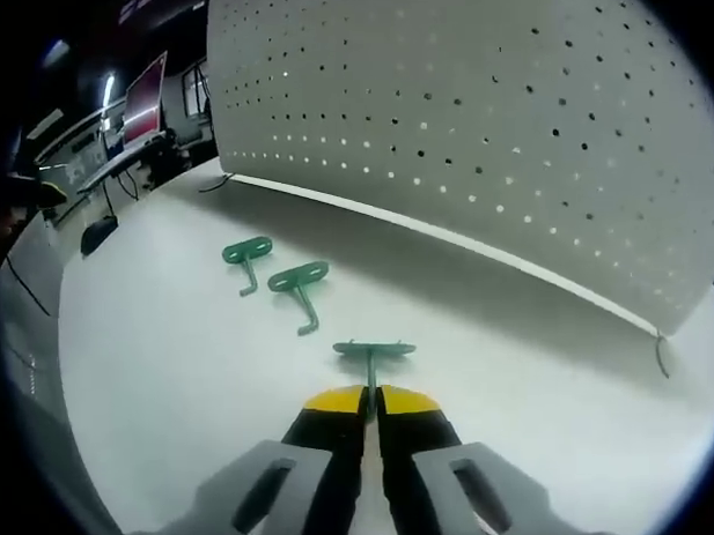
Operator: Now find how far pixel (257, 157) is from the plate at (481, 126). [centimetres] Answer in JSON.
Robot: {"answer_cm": 28.0}
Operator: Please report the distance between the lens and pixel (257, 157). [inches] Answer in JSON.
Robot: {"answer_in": 11.6}
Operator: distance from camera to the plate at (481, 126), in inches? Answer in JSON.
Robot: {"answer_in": 5.6}
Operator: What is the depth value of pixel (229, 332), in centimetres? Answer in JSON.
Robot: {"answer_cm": 14.6}
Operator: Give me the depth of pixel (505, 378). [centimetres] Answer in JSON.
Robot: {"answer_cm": 11.9}
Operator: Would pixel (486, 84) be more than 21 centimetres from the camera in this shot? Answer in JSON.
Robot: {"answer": false}
